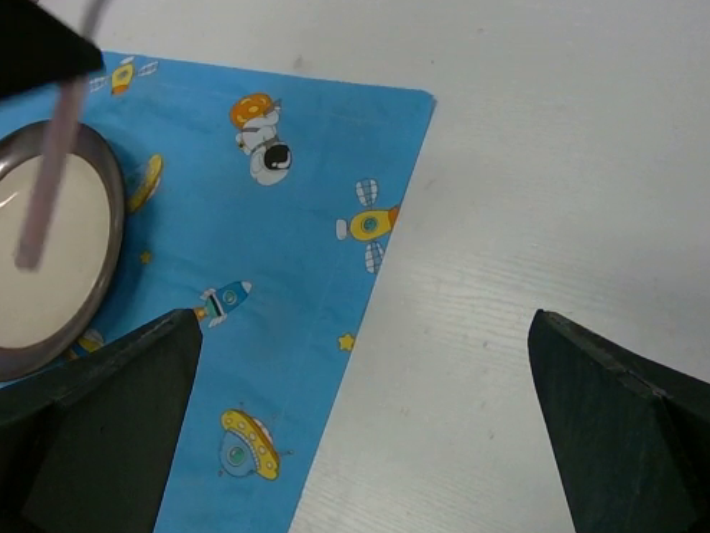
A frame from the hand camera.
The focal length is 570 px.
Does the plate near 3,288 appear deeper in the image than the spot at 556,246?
yes
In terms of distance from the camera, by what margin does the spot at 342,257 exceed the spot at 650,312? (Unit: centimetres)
7.5 cm
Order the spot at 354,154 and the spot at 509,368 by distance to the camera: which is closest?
the spot at 509,368
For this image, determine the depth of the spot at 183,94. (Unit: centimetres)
47.3 cm
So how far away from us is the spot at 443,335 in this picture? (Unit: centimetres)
35.1 cm
